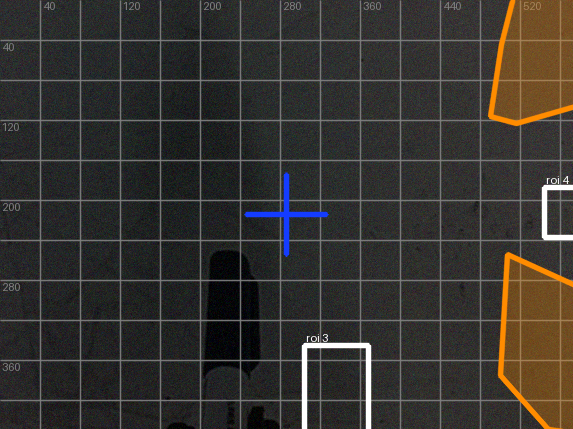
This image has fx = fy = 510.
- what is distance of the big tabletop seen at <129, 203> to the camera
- approximately 176 mm
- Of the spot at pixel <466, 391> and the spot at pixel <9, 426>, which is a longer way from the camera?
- the spot at pixel <466, 391>
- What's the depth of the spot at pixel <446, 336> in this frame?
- approximately 180 mm
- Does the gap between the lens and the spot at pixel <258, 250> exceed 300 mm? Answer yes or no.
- no
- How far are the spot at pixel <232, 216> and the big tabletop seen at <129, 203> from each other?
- approximately 37 mm
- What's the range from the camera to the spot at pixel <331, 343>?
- approximately 174 mm
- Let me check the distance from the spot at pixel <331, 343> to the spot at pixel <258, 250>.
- approximately 42 mm
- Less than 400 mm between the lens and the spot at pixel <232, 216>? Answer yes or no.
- yes
